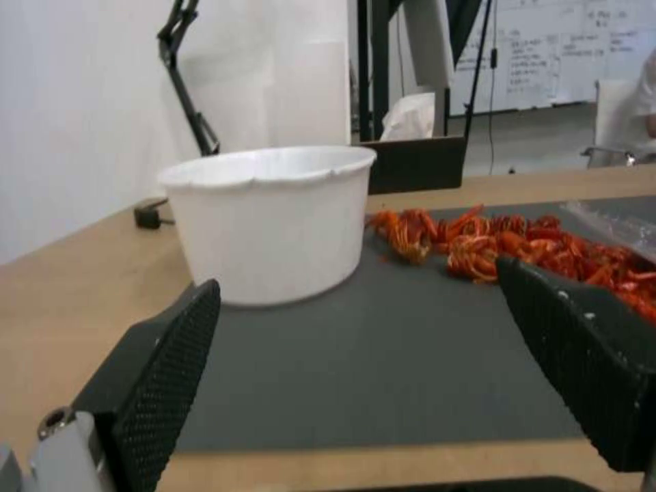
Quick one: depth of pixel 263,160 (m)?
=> 0.456
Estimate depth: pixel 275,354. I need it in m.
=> 0.243
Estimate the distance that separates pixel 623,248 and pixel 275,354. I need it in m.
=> 0.289
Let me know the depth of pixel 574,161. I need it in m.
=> 2.542
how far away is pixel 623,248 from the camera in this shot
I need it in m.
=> 0.268
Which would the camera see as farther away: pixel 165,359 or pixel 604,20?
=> pixel 604,20
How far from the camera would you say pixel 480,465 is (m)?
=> 0.158
